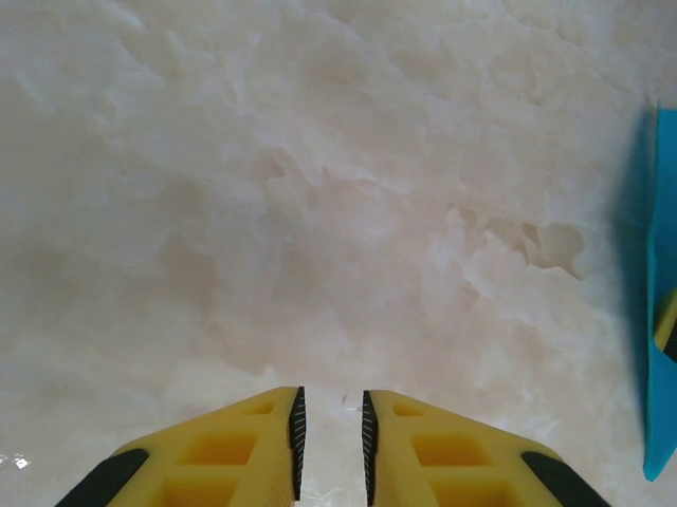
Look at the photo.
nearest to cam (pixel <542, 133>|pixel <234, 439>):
pixel <234, 439>
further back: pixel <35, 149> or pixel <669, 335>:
pixel <669, 335>
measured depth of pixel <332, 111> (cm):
18
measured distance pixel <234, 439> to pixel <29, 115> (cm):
15
